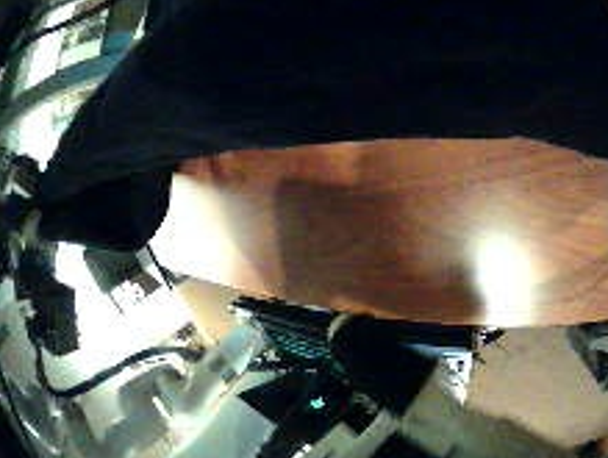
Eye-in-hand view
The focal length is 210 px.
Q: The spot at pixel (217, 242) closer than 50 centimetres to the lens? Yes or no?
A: yes
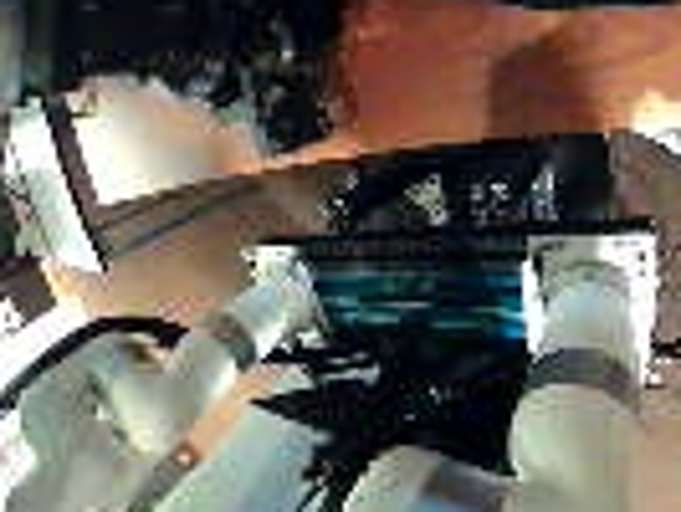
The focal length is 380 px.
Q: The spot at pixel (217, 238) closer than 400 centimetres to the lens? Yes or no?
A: yes
